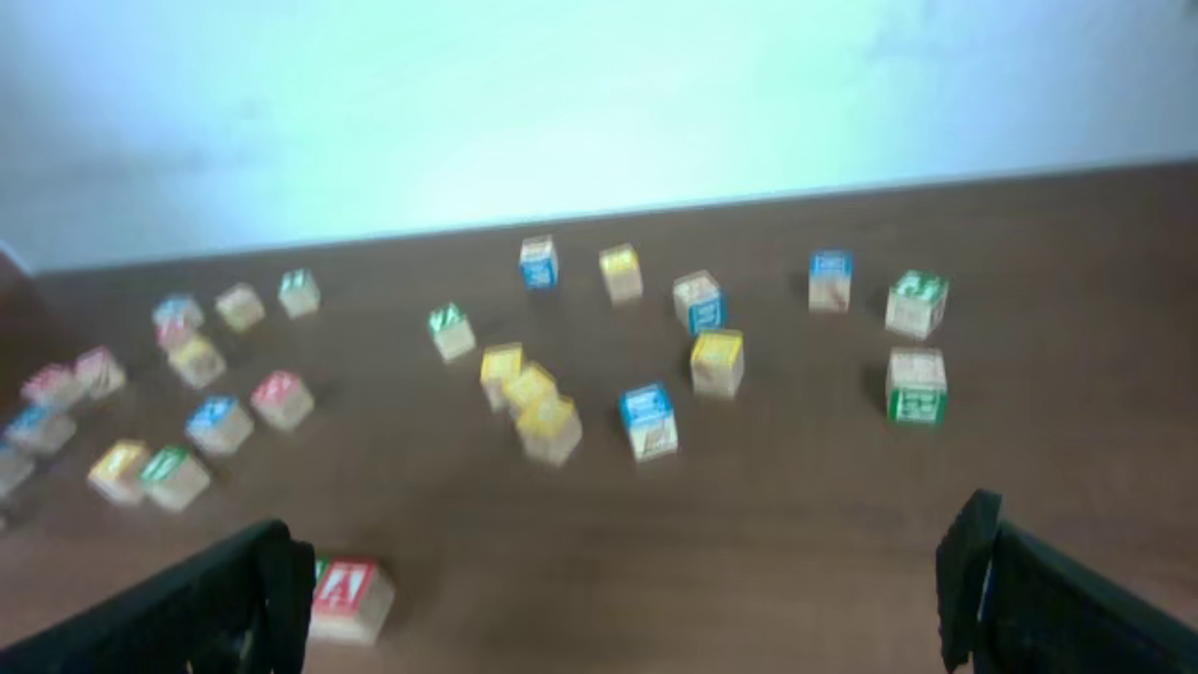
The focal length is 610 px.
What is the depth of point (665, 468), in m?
0.393
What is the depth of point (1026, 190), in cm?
55.9
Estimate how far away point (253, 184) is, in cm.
74.0
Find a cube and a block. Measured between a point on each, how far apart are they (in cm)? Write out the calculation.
Cube: pixel (921, 289), depth ≈ 43.1 cm
Block: pixel (646, 410), depth ≈ 39.3 cm
Gap in the image plane ≈ 21.6 cm
Depth gap = 43.1 − 39.3 = 3.8 cm
Straight-line distance = √(gap in the image plane² + depth gap²) = √(21.6² + 3.8²) = 21.9 cm
